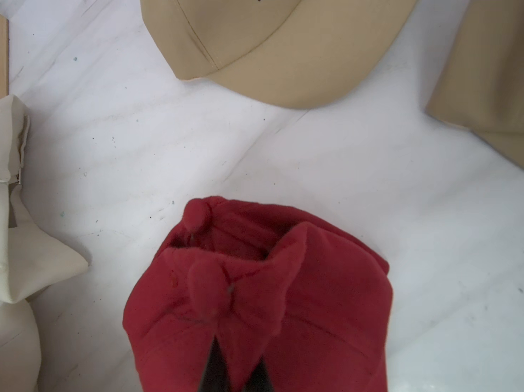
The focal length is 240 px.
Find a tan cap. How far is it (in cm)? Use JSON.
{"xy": [291, 52], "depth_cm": 18.8}
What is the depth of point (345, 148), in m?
0.187
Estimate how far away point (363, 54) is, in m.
0.175
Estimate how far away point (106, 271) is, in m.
0.242
